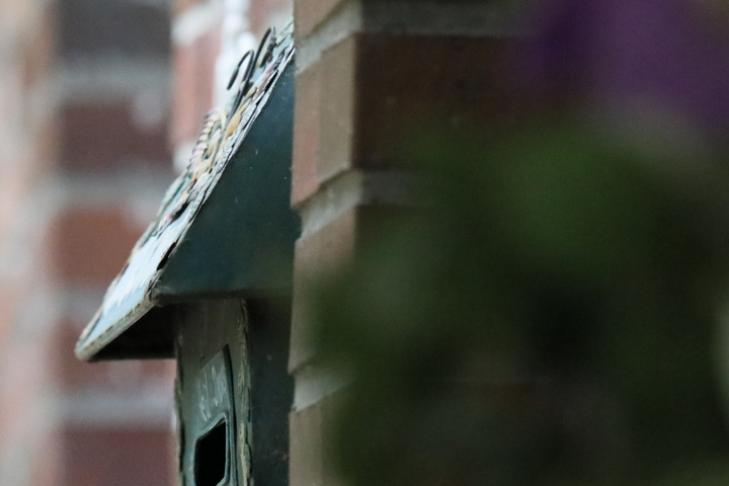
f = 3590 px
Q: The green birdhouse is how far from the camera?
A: 138 cm
